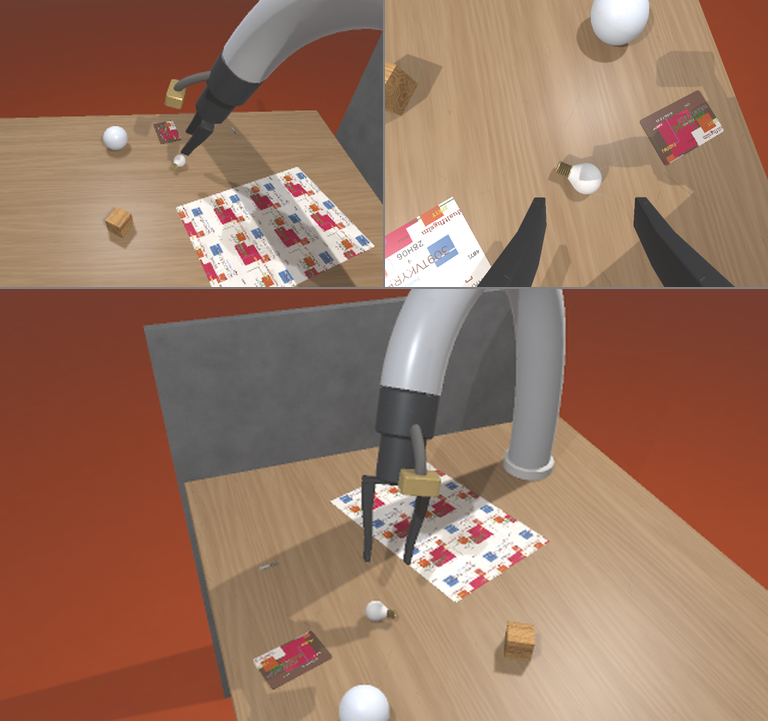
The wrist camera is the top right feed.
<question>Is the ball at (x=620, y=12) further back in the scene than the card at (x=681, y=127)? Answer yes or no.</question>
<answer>No.</answer>
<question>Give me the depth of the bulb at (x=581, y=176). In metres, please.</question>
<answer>It's about 0.179 m away.</answer>
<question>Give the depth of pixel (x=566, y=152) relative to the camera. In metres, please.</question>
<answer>Roughly 0.206 m.</answer>
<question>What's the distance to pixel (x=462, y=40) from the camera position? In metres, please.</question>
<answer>I'd say 0.206 m.</answer>
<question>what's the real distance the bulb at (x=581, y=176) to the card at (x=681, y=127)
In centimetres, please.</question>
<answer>Around 13.1 cm, point to point.</answer>
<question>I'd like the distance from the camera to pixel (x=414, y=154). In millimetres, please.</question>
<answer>Depth: 179 mm.</answer>
